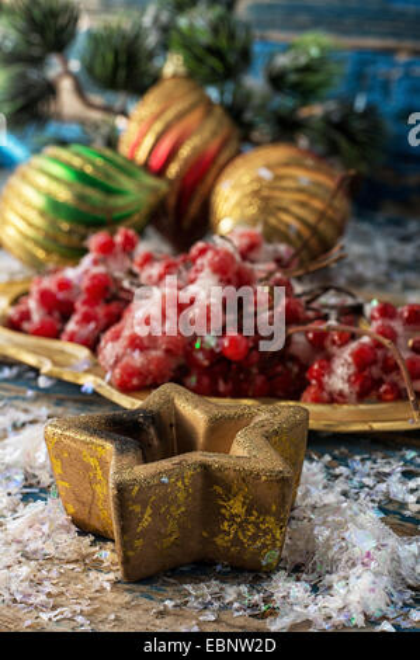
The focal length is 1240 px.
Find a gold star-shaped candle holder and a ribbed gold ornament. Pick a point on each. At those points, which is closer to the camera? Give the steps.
Gold star-shaped candle holder: at (183, 479), depth ≈ 38.4 cm
Ribbed gold ornament: at (181, 150), depth ≈ 62.4 cm
Compare the depths: 38.4 < 62.4
Closer: gold star-shaped candle holder
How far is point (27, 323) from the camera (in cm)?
52.0
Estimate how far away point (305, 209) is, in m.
0.590
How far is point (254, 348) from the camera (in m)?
0.463
